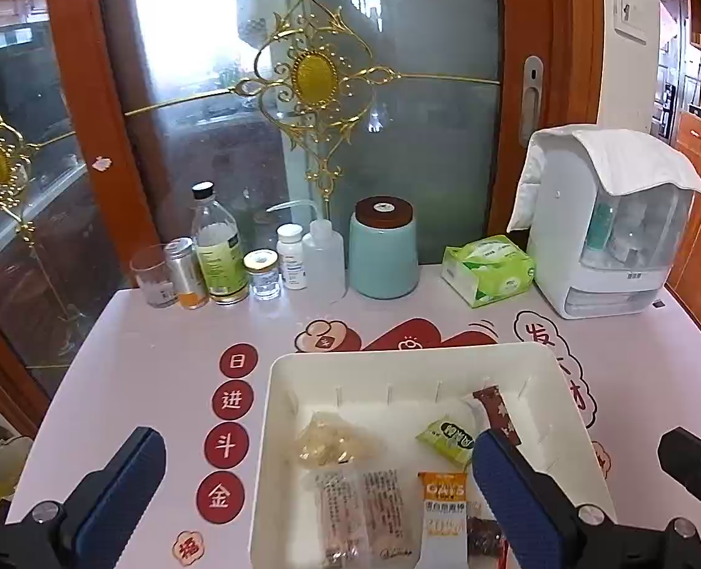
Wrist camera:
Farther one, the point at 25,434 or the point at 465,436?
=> point at 25,434
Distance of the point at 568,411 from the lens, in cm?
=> 33.8
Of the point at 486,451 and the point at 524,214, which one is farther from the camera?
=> point at 524,214
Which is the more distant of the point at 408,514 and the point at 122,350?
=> point at 122,350
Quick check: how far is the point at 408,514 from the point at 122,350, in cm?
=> 48.6
